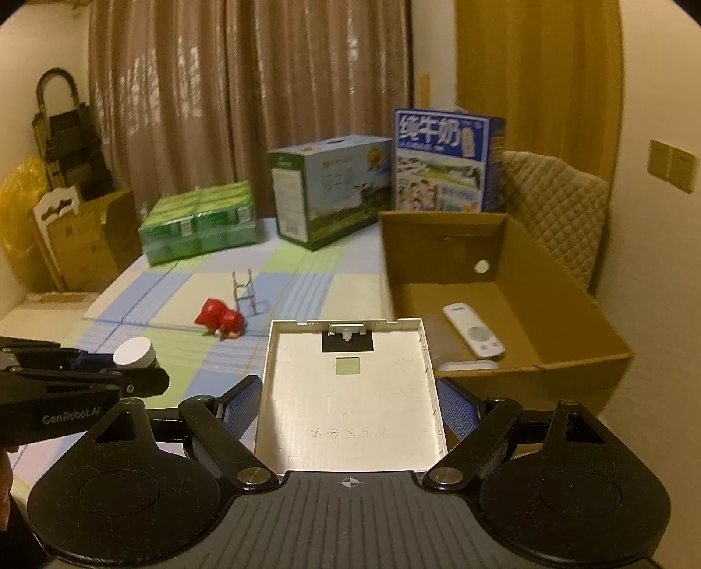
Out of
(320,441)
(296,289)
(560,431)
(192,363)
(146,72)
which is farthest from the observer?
(146,72)

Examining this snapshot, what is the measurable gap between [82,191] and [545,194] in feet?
7.041

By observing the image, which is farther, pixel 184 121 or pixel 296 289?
pixel 184 121

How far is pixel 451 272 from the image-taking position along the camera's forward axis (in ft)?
1.734

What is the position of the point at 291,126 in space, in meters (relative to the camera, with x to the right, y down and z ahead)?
(-0.287, -0.873, 1.436)

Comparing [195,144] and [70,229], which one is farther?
[195,144]

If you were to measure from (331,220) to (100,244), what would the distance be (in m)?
1.015

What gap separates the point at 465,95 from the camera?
610 mm

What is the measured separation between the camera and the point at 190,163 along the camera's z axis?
1.507m

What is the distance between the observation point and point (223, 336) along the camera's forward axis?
45.5cm

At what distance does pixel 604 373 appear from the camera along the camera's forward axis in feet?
0.690

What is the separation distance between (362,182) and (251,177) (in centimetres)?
101.7

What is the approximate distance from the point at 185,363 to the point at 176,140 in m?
1.575

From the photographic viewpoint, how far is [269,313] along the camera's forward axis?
499mm

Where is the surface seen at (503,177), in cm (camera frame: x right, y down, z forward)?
(35.9, -29.5, 66.8)

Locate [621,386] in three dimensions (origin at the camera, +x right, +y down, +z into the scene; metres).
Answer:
(0.747, 0.226, 0.649)

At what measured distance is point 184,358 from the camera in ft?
1.364

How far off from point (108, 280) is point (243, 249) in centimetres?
87.6

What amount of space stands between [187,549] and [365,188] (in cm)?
73.2

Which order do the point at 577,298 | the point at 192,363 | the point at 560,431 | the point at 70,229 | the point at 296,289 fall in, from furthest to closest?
the point at 70,229
the point at 296,289
the point at 192,363
the point at 577,298
the point at 560,431

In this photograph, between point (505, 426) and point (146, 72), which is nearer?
point (505, 426)

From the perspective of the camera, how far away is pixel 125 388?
145 millimetres

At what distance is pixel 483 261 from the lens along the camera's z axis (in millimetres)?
522
